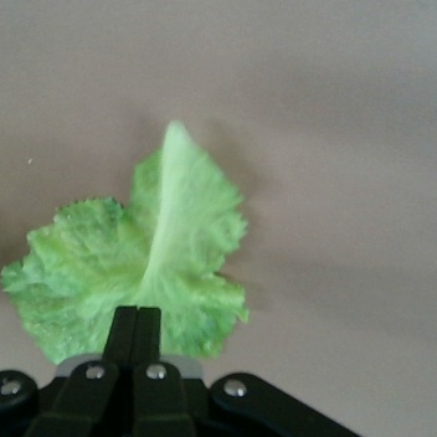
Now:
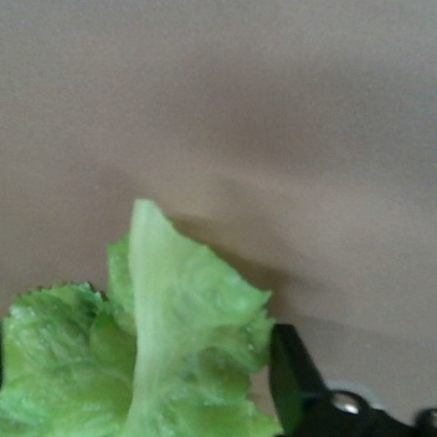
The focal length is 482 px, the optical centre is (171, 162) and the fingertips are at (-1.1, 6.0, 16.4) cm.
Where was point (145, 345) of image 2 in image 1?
[162, 220]
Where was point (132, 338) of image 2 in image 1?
[146, 228]
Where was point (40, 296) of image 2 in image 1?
[76, 207]
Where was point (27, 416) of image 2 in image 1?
[70, 288]
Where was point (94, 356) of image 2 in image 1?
[116, 246]
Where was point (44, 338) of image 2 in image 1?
[78, 237]
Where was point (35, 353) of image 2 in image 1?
[73, 247]
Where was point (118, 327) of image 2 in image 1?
[135, 223]
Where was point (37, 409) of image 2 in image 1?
[77, 281]
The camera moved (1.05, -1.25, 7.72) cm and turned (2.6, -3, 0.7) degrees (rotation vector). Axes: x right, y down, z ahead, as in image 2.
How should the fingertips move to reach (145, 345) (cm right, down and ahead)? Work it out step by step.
In image 1: (162, 220)
Lens distortion: small
Corrected for the turn = (162, 220) rotated by (-2.6, 3, -0.7) degrees = (188, 242)
Disparity in y = 242 - 345 = -103 px
Pixels from centre = 242 - 162 = 80 px
Depth = (focal length * move down - pixels from centre * move ahead) / disparity = (482 * (-1.25) - 80 * 7.72) / (-103) = (-602.5 - 617.6) / (-103) = -1220.1 / (-103) = 11.8 cm
Right of the camera = (x - centre x) * depth / focal length = (145 - 171) * 11.8 / 482 = -0.6 cm
Down from the camera = (y - centre y) * depth / focal length = (345 - 162) * 11.8 / 482 = 4.5 cm
Offset = (right, down, depth) - fingertips = (-0.6, 4.5, 11.8) - (-1.1, 6.0, 16.4) = (0.5, -1.5, -4.6) cm
Between the fingers? no
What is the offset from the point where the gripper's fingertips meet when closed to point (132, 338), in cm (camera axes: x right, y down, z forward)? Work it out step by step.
In image 1: (146, 228)
Lens distortion: small
Corrected for the turn = (146, 228) rotated by (-2.6, 3, -0.7) degrees = (172, 250)
Disparity in y = 250 - 338 = -88 px
Pixels from centre = 250 - 162 = 88 px
Depth = (focal length * move down - pixels from centre * move ahead) / disparity = (482 * (-1.25) - 88 * 7.72) / (-88) = (-602.5 - 679.36) / (-88) = -1281.86 / (-88) = 14.6 cm
Right of the camera = (x - centre x) * depth / focal length = (132 - 171) * 14.6 / 482 = -1.2 cm
Down from the camera = (y - centre y) * depth / focal length = (338 - 162) * 14.6 / 482 = 5.3 cm
Offset = (right, down, depth) - fingertips = (-1.2, 5.3, 14.6) - (-1.1, 6.0, 16.4) = (-0.1, -0.7, -1.8) cm
Between the fingers? yes
